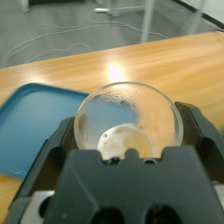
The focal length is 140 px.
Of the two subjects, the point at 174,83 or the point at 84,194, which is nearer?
the point at 84,194

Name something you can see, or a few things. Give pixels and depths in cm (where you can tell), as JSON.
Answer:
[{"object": "teal tray", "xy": [17, 126], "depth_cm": 24.9}, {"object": "small clear glass", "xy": [129, 116]}]

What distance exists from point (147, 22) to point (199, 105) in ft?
4.930

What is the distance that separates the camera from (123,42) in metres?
1.882

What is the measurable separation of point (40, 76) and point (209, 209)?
362 millimetres

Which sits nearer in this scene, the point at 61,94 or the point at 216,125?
the point at 216,125

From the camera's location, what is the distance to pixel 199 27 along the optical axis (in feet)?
7.168

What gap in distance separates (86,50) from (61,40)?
0.426m

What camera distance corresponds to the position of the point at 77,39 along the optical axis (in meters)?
1.937

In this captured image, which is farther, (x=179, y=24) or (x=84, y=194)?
(x=179, y=24)

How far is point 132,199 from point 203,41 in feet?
1.815

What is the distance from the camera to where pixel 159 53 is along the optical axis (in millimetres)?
389

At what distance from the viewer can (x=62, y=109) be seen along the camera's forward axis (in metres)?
0.269

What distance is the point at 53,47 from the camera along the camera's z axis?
182.2 centimetres

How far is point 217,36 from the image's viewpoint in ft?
1.494

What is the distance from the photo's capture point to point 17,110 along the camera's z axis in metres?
0.271

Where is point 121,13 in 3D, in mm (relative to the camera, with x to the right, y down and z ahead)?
(178, -1678, 2471)

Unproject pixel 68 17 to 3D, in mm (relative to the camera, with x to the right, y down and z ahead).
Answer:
(-683, -1494, 2373)
